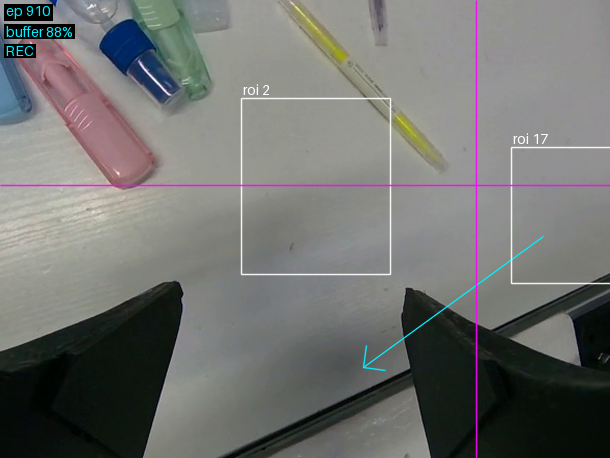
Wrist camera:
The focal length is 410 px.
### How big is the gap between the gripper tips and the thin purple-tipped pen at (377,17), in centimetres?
21.0cm

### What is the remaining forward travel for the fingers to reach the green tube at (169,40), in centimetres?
14.2cm

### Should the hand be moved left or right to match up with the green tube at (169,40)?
left

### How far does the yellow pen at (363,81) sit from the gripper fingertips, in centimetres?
17.4cm

